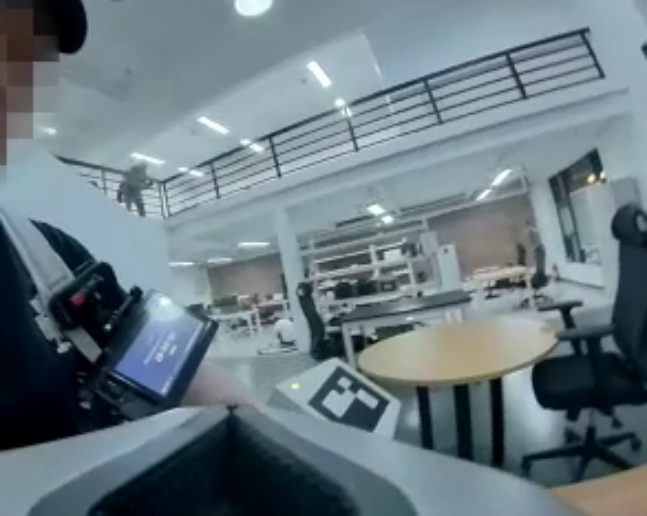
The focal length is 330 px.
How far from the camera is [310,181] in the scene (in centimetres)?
452.3

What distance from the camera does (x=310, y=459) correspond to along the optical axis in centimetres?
7.5

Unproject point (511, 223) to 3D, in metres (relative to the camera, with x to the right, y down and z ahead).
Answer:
(2.935, -0.503, 5.091)

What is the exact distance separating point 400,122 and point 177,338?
14.541 feet

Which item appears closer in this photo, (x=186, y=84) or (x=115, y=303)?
(x=115, y=303)

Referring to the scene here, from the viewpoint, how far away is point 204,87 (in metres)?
4.313

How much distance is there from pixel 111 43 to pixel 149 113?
1.369 metres

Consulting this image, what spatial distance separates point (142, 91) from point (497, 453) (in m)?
5.450

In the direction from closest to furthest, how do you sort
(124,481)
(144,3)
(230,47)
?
(124,481), (144,3), (230,47)

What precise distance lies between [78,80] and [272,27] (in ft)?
9.116

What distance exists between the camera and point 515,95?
3811mm

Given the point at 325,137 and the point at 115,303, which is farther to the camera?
the point at 325,137

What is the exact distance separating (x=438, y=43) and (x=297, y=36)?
1.888 m

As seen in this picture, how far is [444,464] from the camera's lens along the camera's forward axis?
7.3 centimetres

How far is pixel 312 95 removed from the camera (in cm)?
489.6

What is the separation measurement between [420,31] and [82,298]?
517.0 cm

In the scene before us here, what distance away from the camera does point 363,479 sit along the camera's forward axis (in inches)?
2.65

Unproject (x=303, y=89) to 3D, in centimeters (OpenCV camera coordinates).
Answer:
(-21.8, -256.4, 475.3)

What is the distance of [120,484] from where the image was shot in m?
0.054

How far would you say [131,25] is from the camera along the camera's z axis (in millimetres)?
3042

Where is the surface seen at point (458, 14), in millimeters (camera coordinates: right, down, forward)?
(1970, -3191, 3894)

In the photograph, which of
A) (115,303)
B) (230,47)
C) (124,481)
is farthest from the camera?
(230,47)

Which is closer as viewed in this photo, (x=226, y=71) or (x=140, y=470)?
(x=140, y=470)
